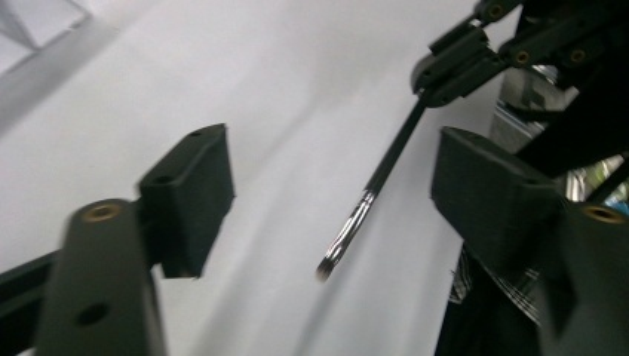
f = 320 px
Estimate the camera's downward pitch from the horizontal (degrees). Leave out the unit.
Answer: 62
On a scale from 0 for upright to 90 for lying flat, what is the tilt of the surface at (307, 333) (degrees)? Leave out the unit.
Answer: 90
